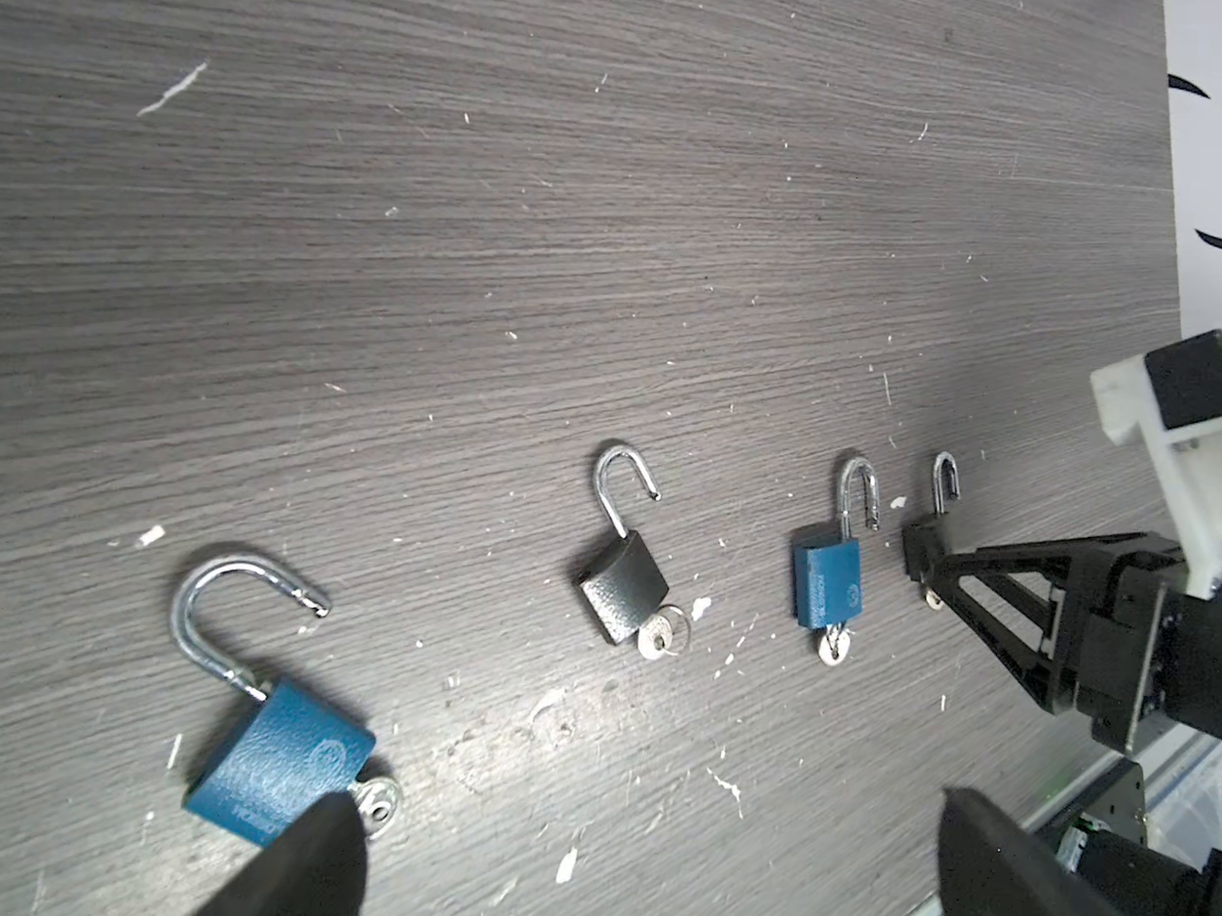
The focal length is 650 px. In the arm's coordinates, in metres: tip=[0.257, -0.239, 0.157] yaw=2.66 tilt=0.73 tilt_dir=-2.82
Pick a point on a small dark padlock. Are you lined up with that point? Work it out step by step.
Small dark padlock: at (623, 585)
Where the gripper would land if it went straight down: (402, 640)
Offset right in the picture ≈ 0.077 m
Offset up in the picture ≈ 0.012 m
Picture right, in the arm's axes = (cos(yaw), sin(yaw)) = (cos(2.66), sin(2.66)) = (-0.886, 0.463)
Picture up, in the arm's axes = (-sin(yaw), cos(yaw)) = (-0.463, -0.886)
Move = offset right × picture right + offset up × picture up = 0.077 × (-0.886, 0.463) + 0.012 × (-0.463, -0.886) = (-0.074, 0.025) m
New position = tip + move = (0.257, -0.239) + (-0.074, 0.025) = (0.183, -0.214) m
Length of the move = √((-0.074)² + 0.025²) = 0.078 m
Lined up (within 0.02 m)? 0.078 ≥ 0.02, so no
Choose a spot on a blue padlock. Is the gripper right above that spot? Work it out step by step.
Blue padlock: at (298, 750)
Where the gripper would land if it went straight down: (402, 640)
Offset right in the picture ≈ -0.032 m
Offset up in the picture ≈ -0.023 m
Picture right, in the arm's axes = (cos(yaw), sin(yaw)) = (cos(2.66), sin(2.66)) = (-0.886, 0.463)
Picture up, in the arm's axes = (-sin(yaw), cos(yaw)) = (-0.463, -0.886)
Move = offset right × picture right + offset up × picture up = -0.032 × (-0.886, 0.463) + (-0.023) × (-0.463, -0.886) = (0.039, 0.006) m
New position = tip + move = (0.257, -0.239) + (0.039, 0.006) = (0.296, -0.233) m
Length of the move = √(0.039² + 0.006²) = 0.039 m
Lined up (within 0.02 m)? 0.039 ≥ 0.02, so no
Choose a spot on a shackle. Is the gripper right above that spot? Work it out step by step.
Shackle: at (240, 564)
Where the gripper would land if it went straight down: (402, 640)
Offset right in the picture ≈ -0.047 m
Offset up in the picture ≈ 0.026 m
Picture right, in the arm's axes = (cos(yaw), sin(yaw)) = (cos(2.66), sin(2.66)) = (-0.886, 0.463)
Picture up, in the arm's axes = (-sin(yaw), cos(yaw)) = (-0.463, -0.886)
Move = offset right × picture right + offset up × picture up = -0.047 × (-0.886, 0.463) + 0.026 × (-0.463, -0.886) = (0.030, -0.045) m
New position = tip + move = (0.257, -0.239) + (0.030, -0.045) = (0.287, -0.284) m
Length of the move = √(0.030² + (-0.045)²) = 0.054 m
Lined up (within 0.02 m)? 0.054 ≥ 0.02, so no
